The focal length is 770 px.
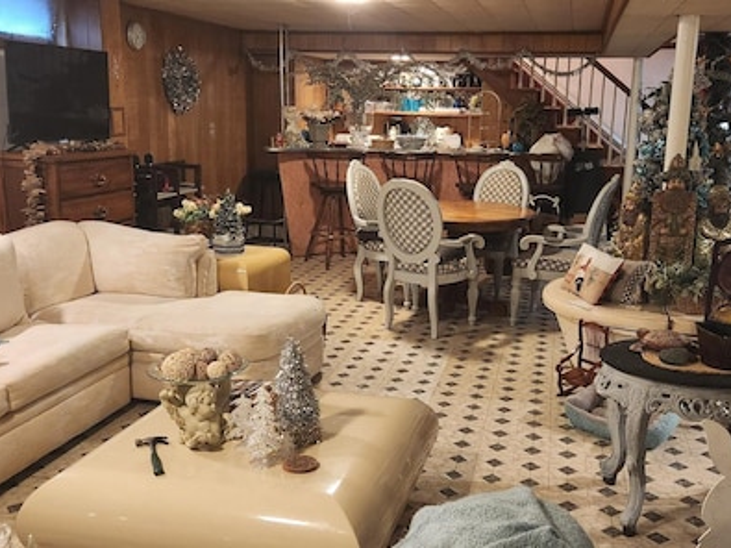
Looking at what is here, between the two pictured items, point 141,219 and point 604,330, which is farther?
point 141,219

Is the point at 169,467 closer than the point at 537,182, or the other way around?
the point at 169,467

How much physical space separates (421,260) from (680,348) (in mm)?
2615

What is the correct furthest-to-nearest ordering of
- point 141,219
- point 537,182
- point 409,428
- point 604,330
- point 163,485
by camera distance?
point 537,182 > point 141,219 > point 604,330 > point 409,428 > point 163,485

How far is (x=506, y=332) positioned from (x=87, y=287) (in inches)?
103

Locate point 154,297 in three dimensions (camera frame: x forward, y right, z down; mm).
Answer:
(4251, -1130, 124)

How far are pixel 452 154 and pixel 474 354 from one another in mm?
3241

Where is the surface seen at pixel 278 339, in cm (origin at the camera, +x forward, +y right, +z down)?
(368, -41, 31)

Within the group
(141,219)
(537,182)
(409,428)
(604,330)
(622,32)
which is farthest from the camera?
(537,182)

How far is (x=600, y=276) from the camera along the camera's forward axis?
346 cm

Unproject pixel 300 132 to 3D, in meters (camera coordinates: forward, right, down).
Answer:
(7.92, -0.65, -1.44)

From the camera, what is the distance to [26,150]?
503 cm

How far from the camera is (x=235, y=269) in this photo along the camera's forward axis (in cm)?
455

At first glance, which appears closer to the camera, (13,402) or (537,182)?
(13,402)

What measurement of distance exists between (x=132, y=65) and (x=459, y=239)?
338 centimetres

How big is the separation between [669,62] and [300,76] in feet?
15.5

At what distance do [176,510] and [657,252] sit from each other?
2.67 m

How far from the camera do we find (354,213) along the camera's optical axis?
601 cm

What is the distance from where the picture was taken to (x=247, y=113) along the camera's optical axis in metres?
8.79

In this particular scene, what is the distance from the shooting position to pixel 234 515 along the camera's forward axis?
7.17 ft

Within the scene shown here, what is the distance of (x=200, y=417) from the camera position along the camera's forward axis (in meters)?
2.53

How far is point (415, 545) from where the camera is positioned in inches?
56.9

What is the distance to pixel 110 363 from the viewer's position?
3.59m
